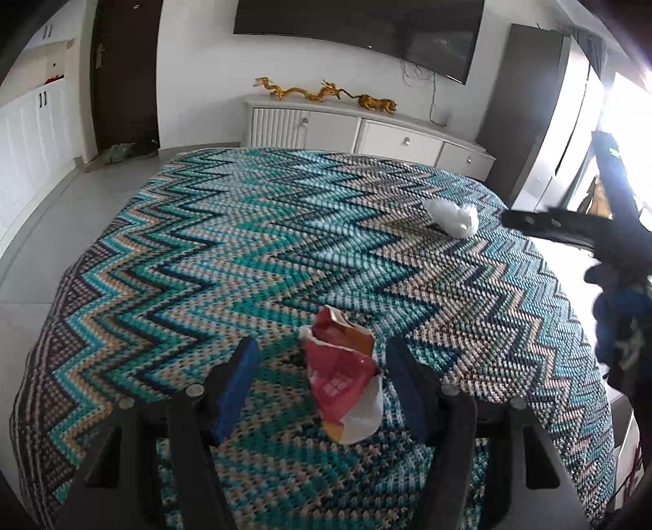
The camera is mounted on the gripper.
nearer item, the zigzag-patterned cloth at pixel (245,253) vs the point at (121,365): the point at (121,365)
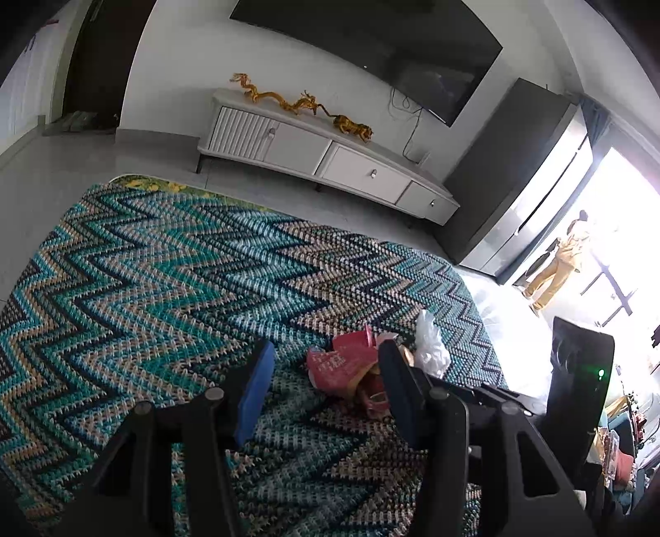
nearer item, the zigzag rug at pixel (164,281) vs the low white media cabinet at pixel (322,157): the zigzag rug
